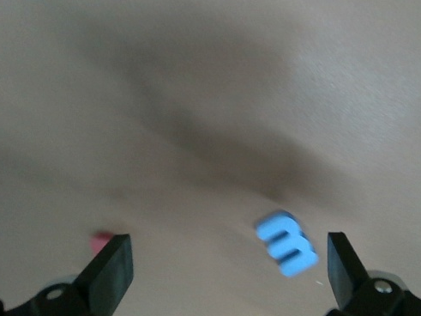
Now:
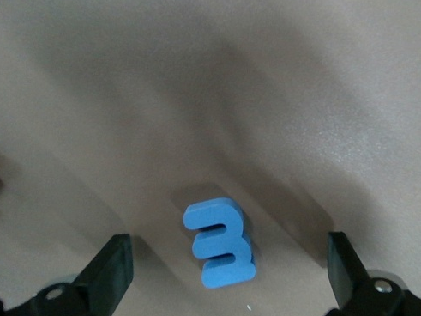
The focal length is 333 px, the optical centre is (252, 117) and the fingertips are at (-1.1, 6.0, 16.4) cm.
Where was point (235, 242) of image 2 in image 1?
[297, 241]
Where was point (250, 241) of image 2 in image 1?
[309, 237]
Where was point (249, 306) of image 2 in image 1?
[321, 282]
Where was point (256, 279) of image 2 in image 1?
[320, 262]
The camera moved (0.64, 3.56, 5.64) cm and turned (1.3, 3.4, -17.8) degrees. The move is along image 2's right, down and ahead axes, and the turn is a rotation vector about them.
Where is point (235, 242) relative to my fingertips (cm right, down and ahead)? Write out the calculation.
Match in image 1: (297, 241)
Lens distortion: too large to triangulate
Depth ≈ 13.5 cm
Right of the camera = (x - centre x) × depth / focal length = (235 - 252) × 13.5 / 333 = -0.7 cm
Down from the camera = (y - centre y) × depth / focal length = (242 - 117) × 13.5 / 333 = 5.1 cm
From the fingertips = (right, down, depth) - fingertips = (-0.7, 5.1, 13.5) - (-1.1, 6.0, 16.4) = (0.4, -0.9, -2.9) cm
Would the fingertips close on that exact spot? maybe
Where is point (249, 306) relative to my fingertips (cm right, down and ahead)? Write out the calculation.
Match in image 1: (321, 282)
Lens distortion: too large to triangulate
Depth ≈ 14.8 cm
Right of the camera = (x - centre x) × depth / focal length = (249 - 252) × 14.8 / 333 = -0.1 cm
Down from the camera = (y - centre y) × depth / focal length = (306 - 117) × 14.8 / 333 = 8.4 cm
From the fingertips = (right, down, depth) - fingertips = (-0.1, 8.4, 14.8) - (-1.1, 6.0, 16.4) = (1.0, 2.4, -1.6) cm
Would the fingertips close on that exact spot? no
